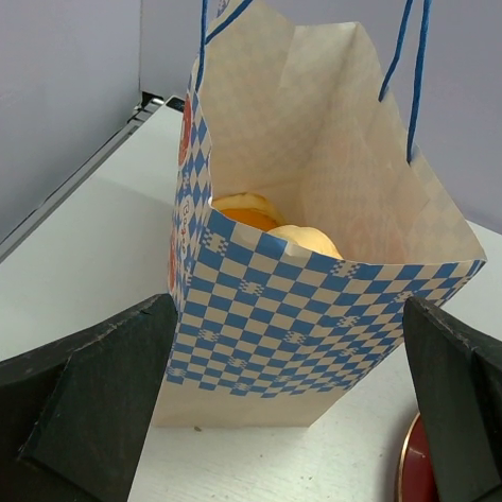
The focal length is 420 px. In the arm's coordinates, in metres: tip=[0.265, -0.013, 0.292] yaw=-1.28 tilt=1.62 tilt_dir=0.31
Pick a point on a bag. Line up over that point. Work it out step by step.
Bag: pixel (292, 122)
Where the gripper would land: (184, 491)
Gap right in the image ≈ 0.027 m
Gap up in the image ≈ 0.304 m
Image right, in the arm's axes = (cos(yaw), sin(yaw)) = (cos(-1.28), sin(-1.28)) = (0.287, -0.958)
Image up, in the arm's axes = (-sin(yaw), cos(yaw)) = (0.958, 0.287)
Move = gap right · image right + gap up · image up = 0.027 · (0.287, -0.958) + 0.304 · (0.958, 0.287) = (0.299, 0.061) m
New position = tip + move = (0.265, -0.013) + (0.299, 0.061) = (0.564, 0.048) m
Length of the move = √(0.299² + 0.061²) = 0.305 m
Lined up before moving (within 0.02 m)? 0.305 ≥ 0.02, so no
